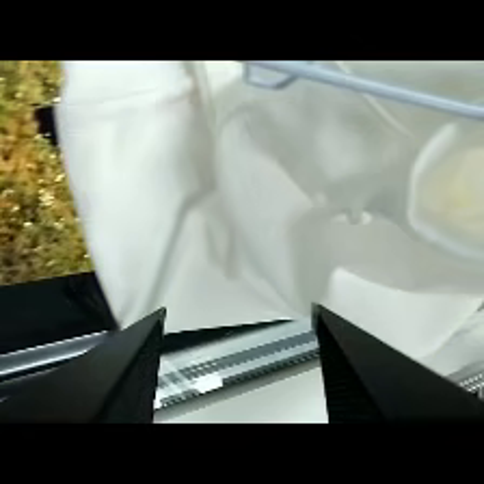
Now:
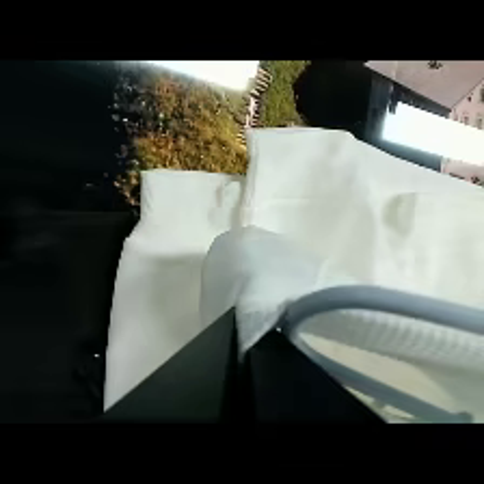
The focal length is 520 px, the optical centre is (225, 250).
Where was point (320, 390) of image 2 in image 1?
on the gripper
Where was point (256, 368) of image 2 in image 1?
on the gripper
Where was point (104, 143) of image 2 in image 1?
out of view
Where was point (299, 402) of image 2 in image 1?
on the gripper
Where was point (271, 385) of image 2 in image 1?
on the gripper
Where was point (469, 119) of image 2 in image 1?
out of view
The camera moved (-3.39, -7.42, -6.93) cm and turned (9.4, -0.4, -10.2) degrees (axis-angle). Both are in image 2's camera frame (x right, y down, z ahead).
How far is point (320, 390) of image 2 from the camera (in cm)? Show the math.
In image 1: it moves with the camera, so can't triangulate
Depth: about 11.9 cm
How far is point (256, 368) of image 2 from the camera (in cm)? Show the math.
In image 1: it moves with the camera, so can't triangulate
Depth: about 13.5 cm
